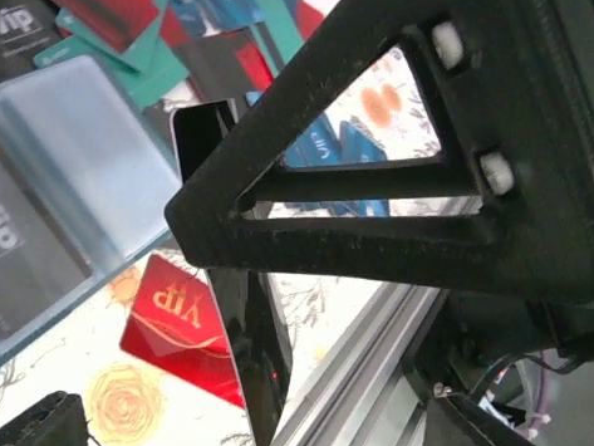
In standard image coordinates, is the x value of the teal card @ [137, 55] less than half the image width?
1: no 2: yes
Answer:
2
Would a leftward sideways sweep of the gripper, in the camera's view, be the direction that could clip the teal card @ [137, 55]?
1: no 2: yes
Answer:
2
